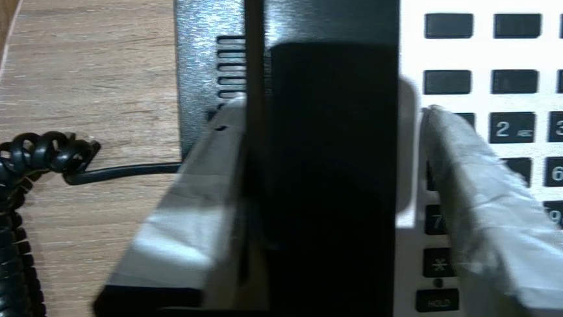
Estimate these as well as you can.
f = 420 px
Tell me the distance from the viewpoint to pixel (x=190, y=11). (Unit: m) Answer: 0.136
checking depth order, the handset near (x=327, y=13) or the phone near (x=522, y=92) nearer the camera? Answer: handset
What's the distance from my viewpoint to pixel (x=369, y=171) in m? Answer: 0.088
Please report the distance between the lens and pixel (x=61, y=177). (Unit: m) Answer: 0.182
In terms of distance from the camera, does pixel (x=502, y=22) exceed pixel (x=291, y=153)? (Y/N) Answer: Y
